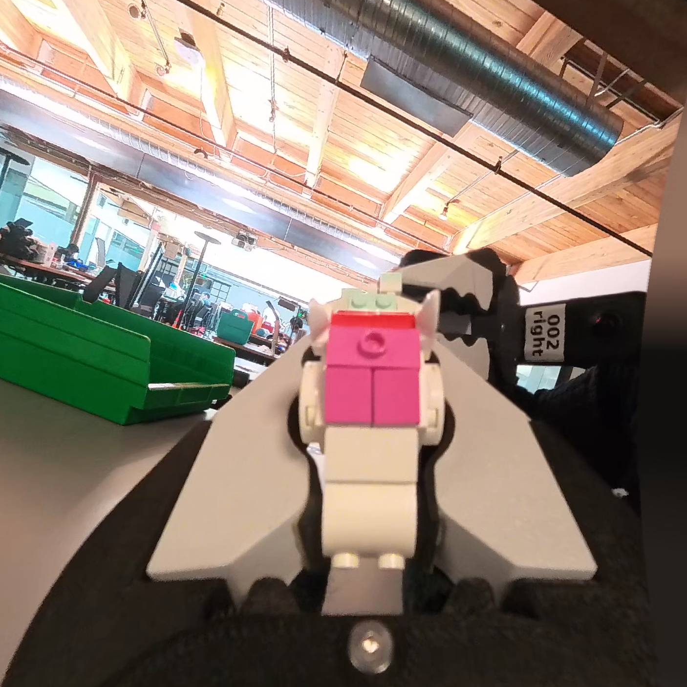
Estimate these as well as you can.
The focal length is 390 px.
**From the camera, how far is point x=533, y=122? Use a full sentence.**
The distance between the lens and point x=533, y=122 is 2.379 meters.

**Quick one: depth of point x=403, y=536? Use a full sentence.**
The depth of point x=403, y=536 is 0.065 meters.

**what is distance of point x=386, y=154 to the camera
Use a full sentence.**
The photo places point x=386, y=154 at a depth of 5.051 meters.

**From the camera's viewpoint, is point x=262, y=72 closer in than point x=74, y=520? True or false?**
false

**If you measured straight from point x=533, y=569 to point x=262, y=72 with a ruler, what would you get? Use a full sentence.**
The vector from point x=533, y=569 to point x=262, y=72 has a length of 5.391 meters.

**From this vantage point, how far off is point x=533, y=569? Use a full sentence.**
In this image, the depth of point x=533, y=569 is roughly 0.057 meters.

